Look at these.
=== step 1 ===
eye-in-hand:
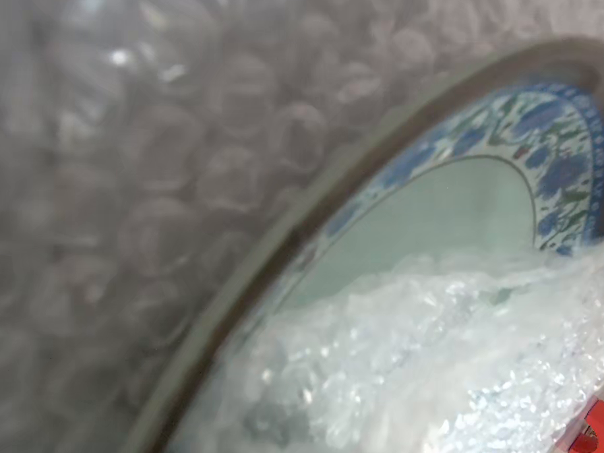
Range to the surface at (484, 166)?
10 centimeters or so.
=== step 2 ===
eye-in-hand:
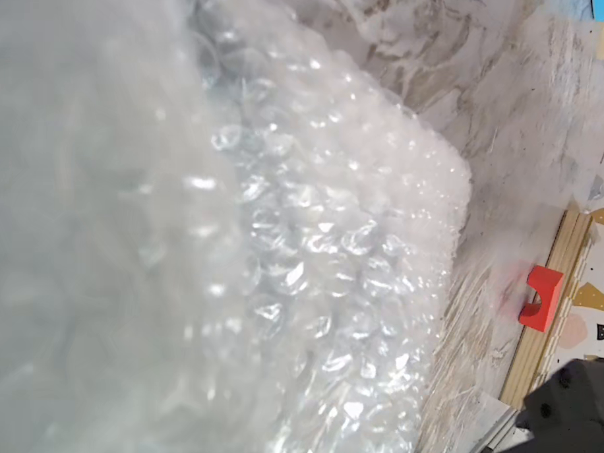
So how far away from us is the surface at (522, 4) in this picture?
Roughly 25 centimeters from the viewpoint.
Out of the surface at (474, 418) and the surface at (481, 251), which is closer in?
It's the surface at (481, 251).
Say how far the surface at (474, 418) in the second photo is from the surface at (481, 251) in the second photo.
Roughly 24 centimeters.
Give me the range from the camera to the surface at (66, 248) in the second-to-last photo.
About 5 centimeters.
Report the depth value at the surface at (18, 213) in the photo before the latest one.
Looks like 5 centimeters.
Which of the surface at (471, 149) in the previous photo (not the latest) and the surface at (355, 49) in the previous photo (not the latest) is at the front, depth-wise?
The surface at (355, 49) in the previous photo (not the latest), it seems.
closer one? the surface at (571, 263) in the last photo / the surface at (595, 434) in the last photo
the surface at (595, 434) in the last photo
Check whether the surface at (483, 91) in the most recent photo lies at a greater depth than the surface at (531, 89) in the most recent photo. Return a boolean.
False
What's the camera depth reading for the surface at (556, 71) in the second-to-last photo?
Roughly 9 centimeters from the viewpoint.
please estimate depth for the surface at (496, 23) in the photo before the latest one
8 centimeters, roughly.
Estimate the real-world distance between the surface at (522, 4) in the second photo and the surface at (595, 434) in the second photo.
Looks like 22 centimeters.
